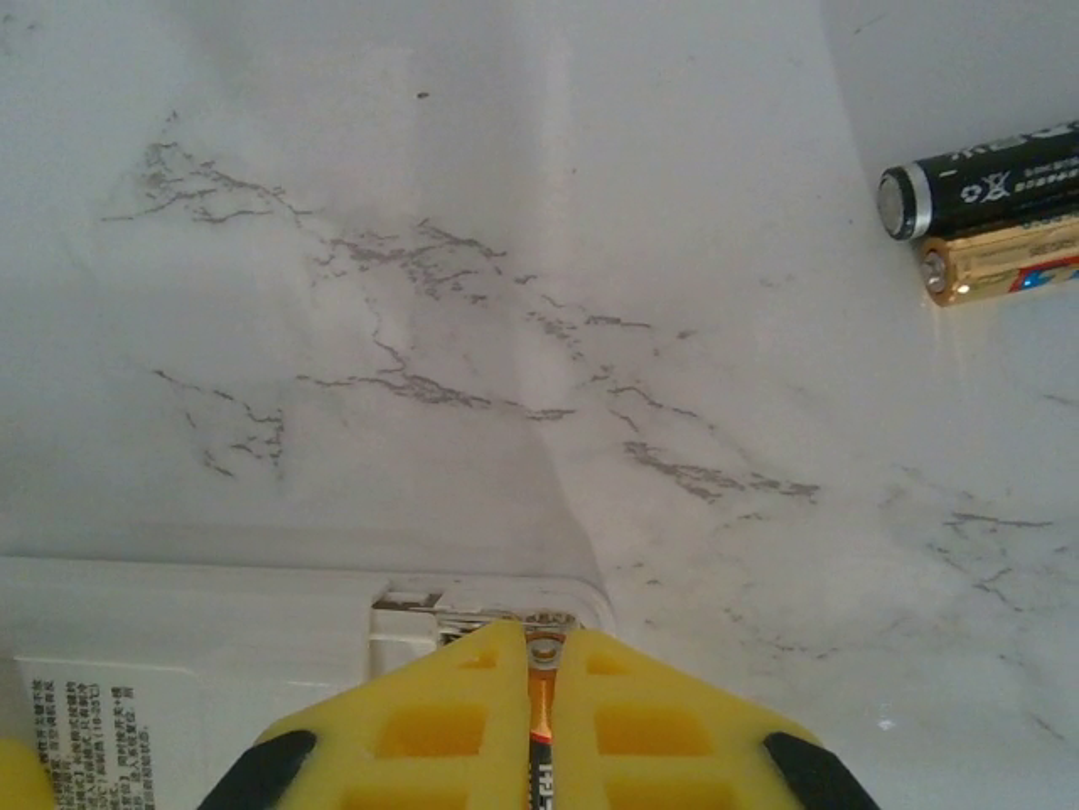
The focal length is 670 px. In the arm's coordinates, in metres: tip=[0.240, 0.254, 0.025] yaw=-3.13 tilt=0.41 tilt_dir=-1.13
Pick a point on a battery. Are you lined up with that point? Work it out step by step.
Battery: at (1020, 176)
Where the gripper would land: (558, 632)
Error right in the picture ≈ 0.061 m
Error up in the picture ≈ 0.065 m
Picture right, in the arm's axes = (cos(yaw), sin(yaw)) = (cos(-3.13), sin(-3.13)) = (-1.000, -0.012)
Picture up, in the arm's axes = (-sin(yaw), cos(yaw)) = (0.012, -1.000)
Move = error right * picture right + error up * picture up = 0.061 * (-1.000, -0.012) + 0.065 * (0.012, -1.000) = (-0.060, -0.066) m
Target = tip + move = (0.240, 0.254) + (-0.060, -0.066) = (0.180, 0.188) m
Length of the move = sqrt((-0.060)^2 + (-0.066)^2) = 0.089 m
Lined up (within 0.02 m)? 0.089 >= 0.02, so no
